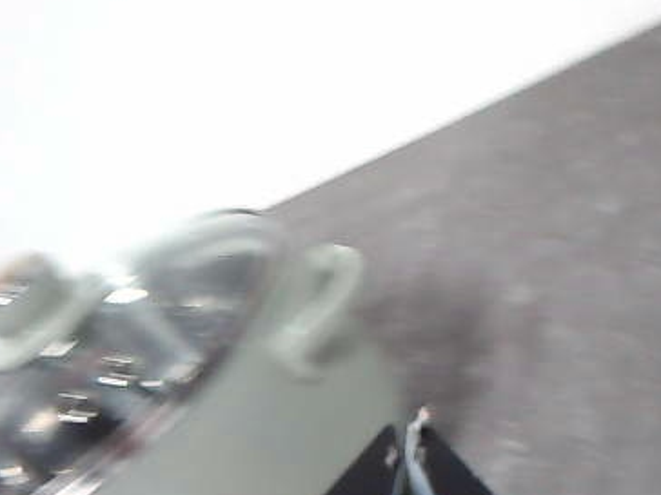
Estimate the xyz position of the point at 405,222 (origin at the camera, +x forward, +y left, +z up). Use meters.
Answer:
(0.687, -0.063, 0.022)

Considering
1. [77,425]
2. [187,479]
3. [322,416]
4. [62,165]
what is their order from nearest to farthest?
[187,479] → [322,416] → [77,425] → [62,165]

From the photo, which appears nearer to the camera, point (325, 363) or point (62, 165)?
point (325, 363)

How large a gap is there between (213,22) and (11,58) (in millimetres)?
233

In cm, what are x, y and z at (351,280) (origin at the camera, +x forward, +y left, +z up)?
(36.8, -0.9, -1.5)

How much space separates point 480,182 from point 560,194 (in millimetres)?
105

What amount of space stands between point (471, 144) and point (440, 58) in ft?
0.352

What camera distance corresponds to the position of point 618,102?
0.635m

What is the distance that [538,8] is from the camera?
2.452 feet

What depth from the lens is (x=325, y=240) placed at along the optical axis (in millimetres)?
755

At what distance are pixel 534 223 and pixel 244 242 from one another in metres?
0.216

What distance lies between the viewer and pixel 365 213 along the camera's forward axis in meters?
0.753

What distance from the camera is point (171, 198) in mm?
975

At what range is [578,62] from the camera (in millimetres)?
753

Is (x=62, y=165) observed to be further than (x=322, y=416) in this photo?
Yes

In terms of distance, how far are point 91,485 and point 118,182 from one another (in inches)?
27.53

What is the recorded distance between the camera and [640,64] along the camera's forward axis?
2.197ft

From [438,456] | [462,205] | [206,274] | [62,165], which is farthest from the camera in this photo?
[62,165]

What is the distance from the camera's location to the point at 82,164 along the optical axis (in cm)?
97.8

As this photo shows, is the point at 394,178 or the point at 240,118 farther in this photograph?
the point at 240,118

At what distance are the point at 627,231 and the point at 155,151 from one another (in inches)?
23.61

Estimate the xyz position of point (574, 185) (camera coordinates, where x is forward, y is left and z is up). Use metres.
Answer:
(0.571, -0.173, 0.044)

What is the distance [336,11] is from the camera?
2.633ft
